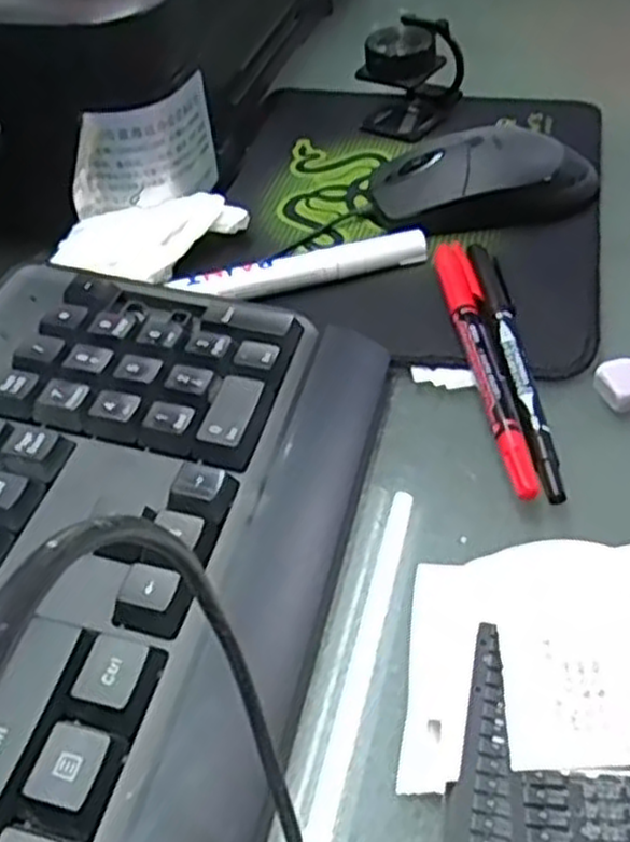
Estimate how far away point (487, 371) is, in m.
0.33
